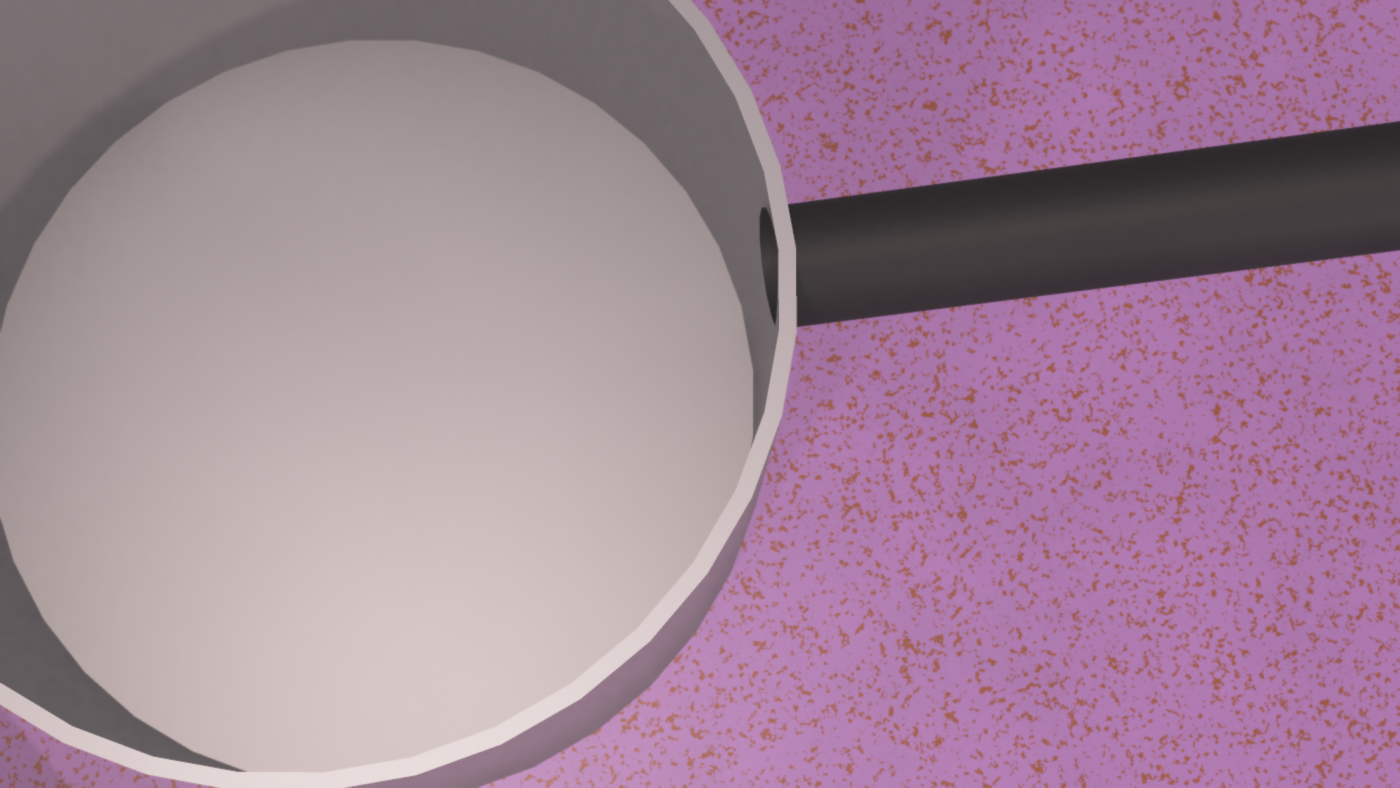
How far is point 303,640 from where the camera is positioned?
49.4 cm

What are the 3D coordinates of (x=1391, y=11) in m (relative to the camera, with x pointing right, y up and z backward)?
(0.150, 0.083, -0.527)

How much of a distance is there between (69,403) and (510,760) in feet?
0.425

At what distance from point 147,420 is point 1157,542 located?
0.690 feet

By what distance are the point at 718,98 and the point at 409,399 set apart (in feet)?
0.354

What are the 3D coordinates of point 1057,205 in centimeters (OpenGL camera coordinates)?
(6.0, 3.2, -41.0)

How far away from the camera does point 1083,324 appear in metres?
0.512

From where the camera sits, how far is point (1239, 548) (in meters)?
0.502

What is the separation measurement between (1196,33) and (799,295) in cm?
15.3

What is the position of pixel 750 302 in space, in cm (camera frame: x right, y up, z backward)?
(1.0, 1.8, -48.6)

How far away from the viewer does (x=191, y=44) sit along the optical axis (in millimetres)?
501

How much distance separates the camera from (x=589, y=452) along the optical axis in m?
0.502

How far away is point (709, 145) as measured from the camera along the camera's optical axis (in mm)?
466

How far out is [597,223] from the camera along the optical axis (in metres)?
0.513

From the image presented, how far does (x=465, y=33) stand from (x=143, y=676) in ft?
0.488

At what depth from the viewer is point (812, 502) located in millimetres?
504

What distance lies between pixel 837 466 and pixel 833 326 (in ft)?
0.098

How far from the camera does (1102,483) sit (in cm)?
50.5
